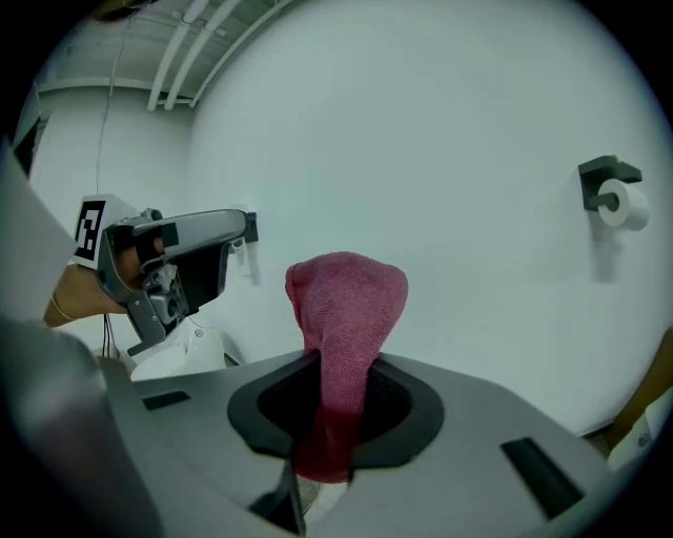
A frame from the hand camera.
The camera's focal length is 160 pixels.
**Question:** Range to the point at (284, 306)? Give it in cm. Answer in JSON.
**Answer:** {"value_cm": 57.3}

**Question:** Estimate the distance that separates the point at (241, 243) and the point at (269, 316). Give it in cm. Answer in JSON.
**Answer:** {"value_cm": 33.1}

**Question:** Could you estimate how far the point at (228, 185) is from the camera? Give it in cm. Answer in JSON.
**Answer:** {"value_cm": 61.2}

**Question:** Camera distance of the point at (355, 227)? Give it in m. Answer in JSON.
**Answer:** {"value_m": 0.373}

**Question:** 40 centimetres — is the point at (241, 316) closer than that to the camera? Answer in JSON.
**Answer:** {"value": false}

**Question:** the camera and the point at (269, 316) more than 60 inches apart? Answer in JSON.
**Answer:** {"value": false}

